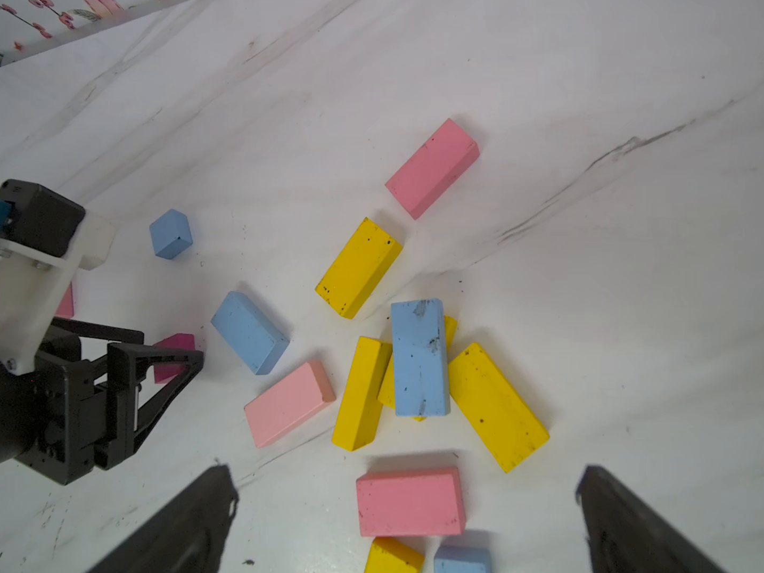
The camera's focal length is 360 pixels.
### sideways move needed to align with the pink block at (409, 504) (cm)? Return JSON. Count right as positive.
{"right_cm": 0.3}

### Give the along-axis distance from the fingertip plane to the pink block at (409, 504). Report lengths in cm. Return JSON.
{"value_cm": 6.8}

